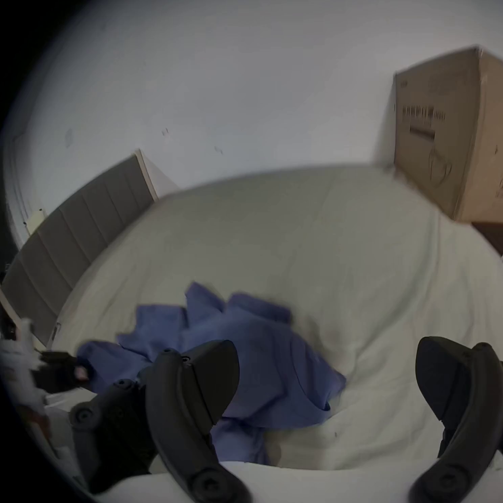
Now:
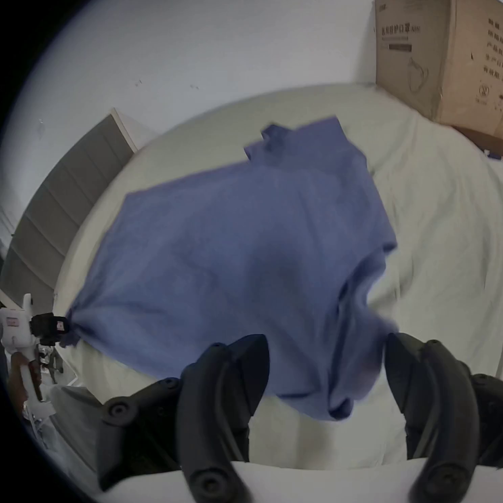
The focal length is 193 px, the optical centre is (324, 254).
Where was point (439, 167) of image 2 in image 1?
[460, 294]
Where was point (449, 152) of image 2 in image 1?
[470, 268]
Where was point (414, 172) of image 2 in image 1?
[437, 308]
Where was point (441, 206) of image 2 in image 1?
hidden
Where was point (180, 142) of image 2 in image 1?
[201, 215]
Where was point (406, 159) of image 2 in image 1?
[430, 290]
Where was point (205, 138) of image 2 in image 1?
[227, 224]
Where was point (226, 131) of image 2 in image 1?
[248, 220]
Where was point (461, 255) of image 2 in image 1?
hidden
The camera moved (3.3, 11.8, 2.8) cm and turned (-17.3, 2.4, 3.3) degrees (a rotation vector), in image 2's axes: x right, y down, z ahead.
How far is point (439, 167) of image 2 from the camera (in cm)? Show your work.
In image 1: (460, 294)
Lens distortion: too large to triangulate
Estimated depth ~ 26.9 cm
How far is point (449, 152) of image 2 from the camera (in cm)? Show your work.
In image 1: (470, 268)
Lens distortion: too large to triangulate
Estimated depth ~ 29.6 cm
